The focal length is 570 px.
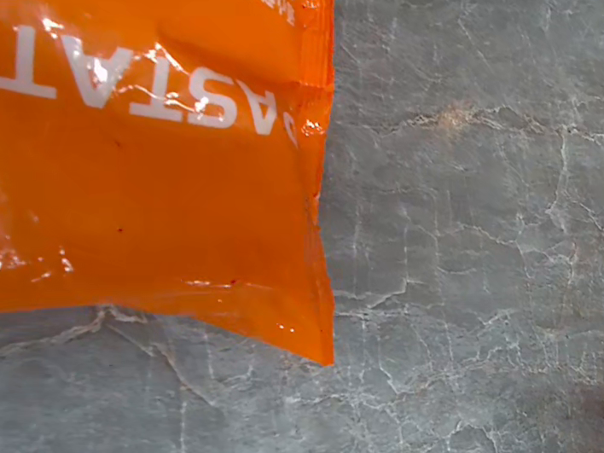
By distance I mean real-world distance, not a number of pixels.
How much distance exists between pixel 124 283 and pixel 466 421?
141mm

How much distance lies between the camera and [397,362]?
225 millimetres

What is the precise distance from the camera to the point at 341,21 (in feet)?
0.807

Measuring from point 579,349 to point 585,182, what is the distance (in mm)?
77

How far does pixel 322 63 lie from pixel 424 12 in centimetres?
7.2

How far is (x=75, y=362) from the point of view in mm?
203

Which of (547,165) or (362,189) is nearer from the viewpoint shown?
(362,189)

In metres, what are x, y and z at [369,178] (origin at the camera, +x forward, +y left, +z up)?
(0.236, -0.029, 0.018)

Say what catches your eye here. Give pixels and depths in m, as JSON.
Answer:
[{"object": "orange bag", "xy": [7, 53], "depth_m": 0.158}]

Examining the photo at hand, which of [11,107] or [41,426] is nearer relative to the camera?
[11,107]

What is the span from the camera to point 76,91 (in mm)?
164

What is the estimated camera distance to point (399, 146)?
0.242 metres

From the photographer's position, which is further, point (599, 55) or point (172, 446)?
point (599, 55)

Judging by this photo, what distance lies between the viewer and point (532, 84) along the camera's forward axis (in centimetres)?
26.3

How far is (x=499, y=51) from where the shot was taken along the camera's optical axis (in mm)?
262

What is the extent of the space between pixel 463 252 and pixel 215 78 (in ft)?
0.399

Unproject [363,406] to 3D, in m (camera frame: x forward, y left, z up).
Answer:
(0.220, -0.025, -0.065)

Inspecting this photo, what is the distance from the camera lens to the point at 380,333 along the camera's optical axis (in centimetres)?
22.6
